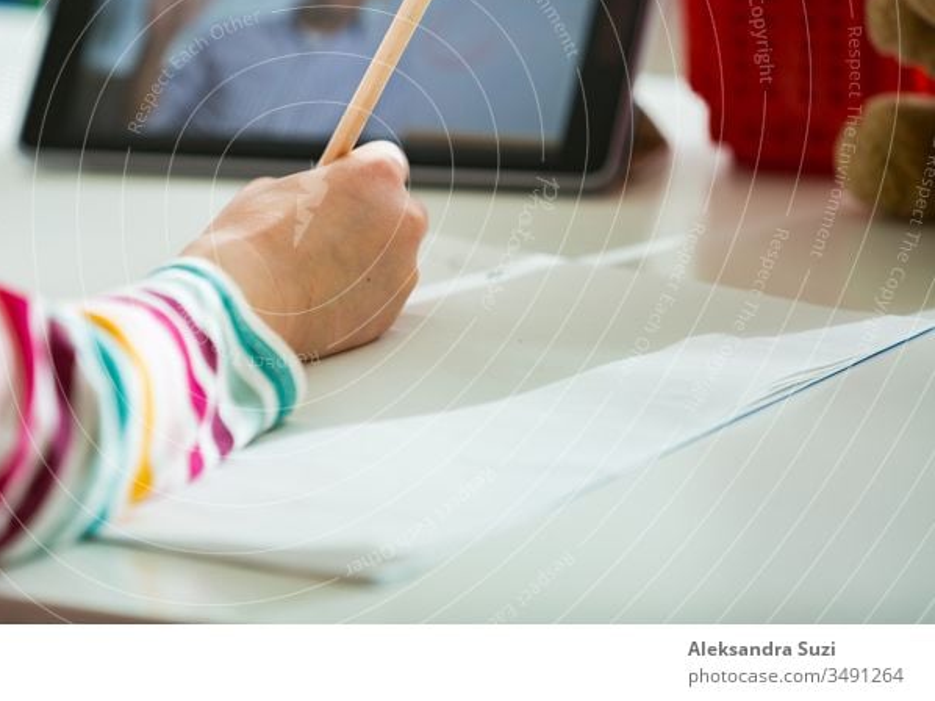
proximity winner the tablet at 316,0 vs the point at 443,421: the point at 443,421
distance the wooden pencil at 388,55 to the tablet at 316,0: 10.7 cm
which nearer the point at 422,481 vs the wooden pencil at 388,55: the point at 422,481
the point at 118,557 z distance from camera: 76.1 cm
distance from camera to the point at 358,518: 77.2 cm
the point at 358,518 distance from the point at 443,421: 6.9 cm
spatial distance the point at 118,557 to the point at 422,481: 9.6 cm
